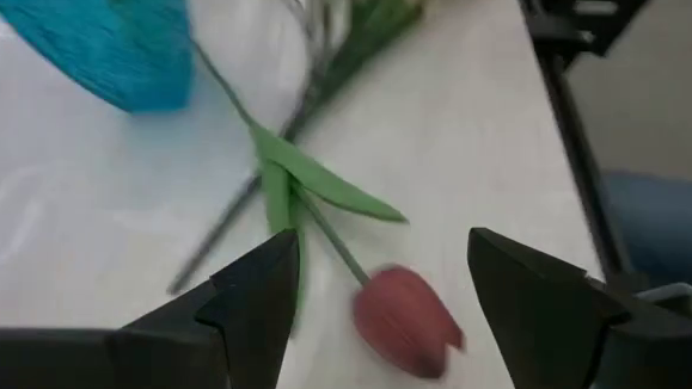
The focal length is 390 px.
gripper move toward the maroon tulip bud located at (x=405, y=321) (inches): 0.5 to the right; 1.6 down; 0.8 forward
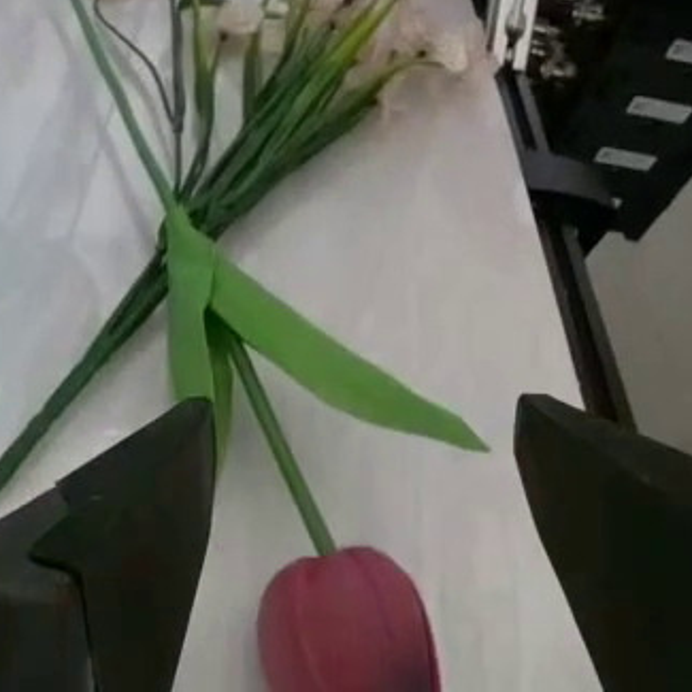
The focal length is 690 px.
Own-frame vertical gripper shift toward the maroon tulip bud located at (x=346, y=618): down
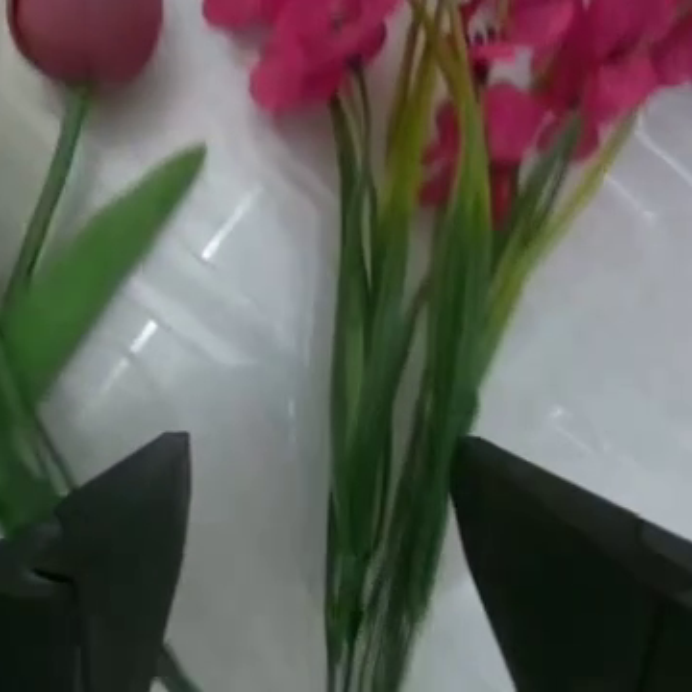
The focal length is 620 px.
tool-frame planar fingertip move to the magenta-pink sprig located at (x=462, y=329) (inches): 1.1 to the right; 0.7 up
